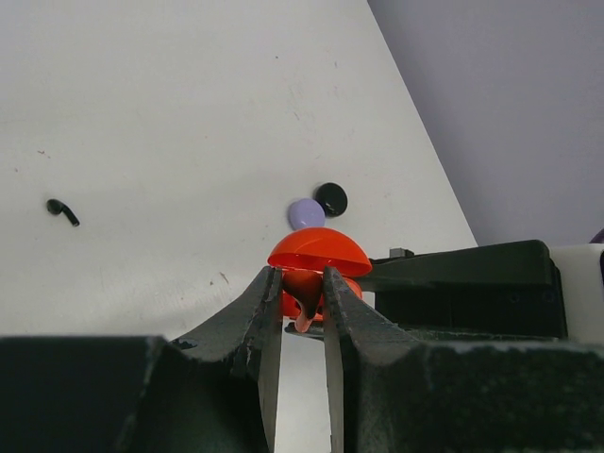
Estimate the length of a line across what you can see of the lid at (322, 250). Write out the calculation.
Real size ≈ 3.9 cm
Endpoints: (278, 244), (366, 256)
Size in pixels = √((366 - 278)² + (256 - 244)²) = 89 px
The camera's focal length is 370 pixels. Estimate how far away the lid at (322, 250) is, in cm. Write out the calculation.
Depth = focal length × real size / size in pixels = 370 × 3.9 / 89 = 16.2 cm
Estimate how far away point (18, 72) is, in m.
0.360
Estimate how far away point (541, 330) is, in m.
0.177
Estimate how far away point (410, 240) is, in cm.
59.0
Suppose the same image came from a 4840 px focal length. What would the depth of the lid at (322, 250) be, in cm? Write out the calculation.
Depth = focal length × real size / size in pixels = 4840 × 3.9 / 89 = 212.1 cm
